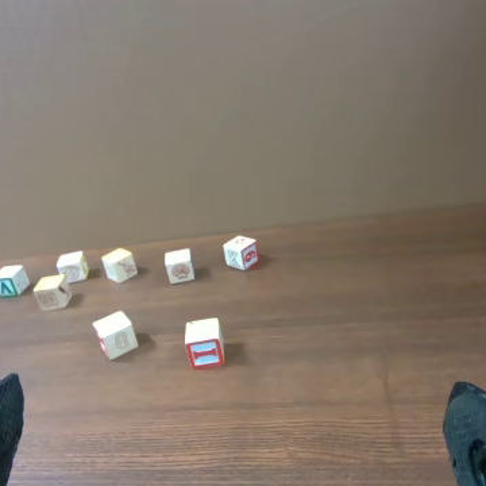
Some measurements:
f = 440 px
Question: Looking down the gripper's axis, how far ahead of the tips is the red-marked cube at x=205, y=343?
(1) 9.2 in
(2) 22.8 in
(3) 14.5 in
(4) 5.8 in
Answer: (1) 9.2 in

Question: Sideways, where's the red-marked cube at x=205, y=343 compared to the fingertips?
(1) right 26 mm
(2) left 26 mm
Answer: (2) left 26 mm

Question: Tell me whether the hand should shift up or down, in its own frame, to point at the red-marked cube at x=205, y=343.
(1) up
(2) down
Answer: (2) down

